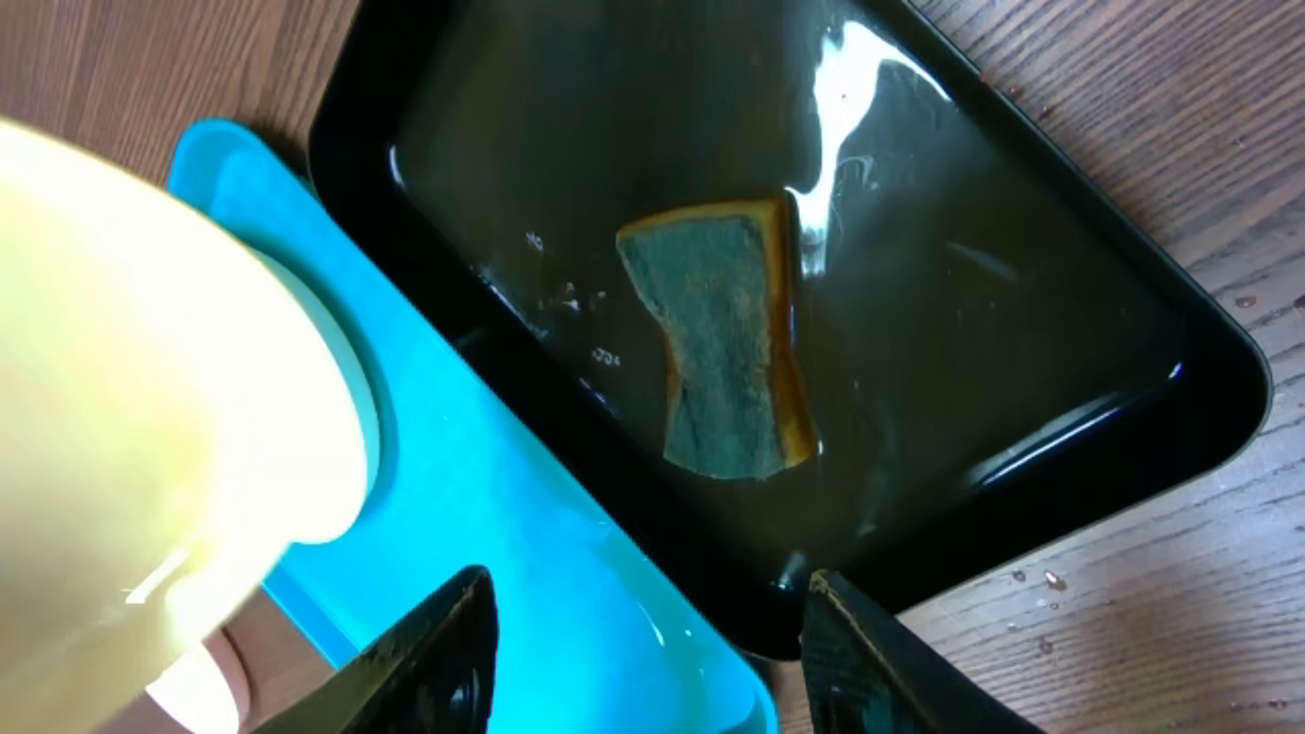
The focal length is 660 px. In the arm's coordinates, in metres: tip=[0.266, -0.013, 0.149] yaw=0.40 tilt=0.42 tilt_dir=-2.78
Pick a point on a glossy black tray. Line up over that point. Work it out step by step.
Glossy black tray: at (1153, 441)
Where the gripper would land: (835, 301)
Gap right in the image ≈ 0.092 m
Gap up in the image ≈ -0.023 m
Image right, in the arm's axes = (cos(yaw), sin(yaw)) = (cos(0.40), sin(0.40)) = (0.921, 0.389)
Image up, in the arm's axes = (-sin(yaw), cos(yaw)) = (-0.389, 0.921)
Move = gap right × image right + gap up × image up = 0.092 × (0.921, 0.389) + (-0.023) × (-0.389, 0.921) = (0.094, 0.015) m
Target = tip + move = (0.266, -0.013) + (0.094, 0.015) = (0.360, 0.002) m
Distance to move = √(0.094² + 0.015²) = 0.095 m
Lined up before moving (within 0.02 m)? 0.095 ≥ 0.02, so no
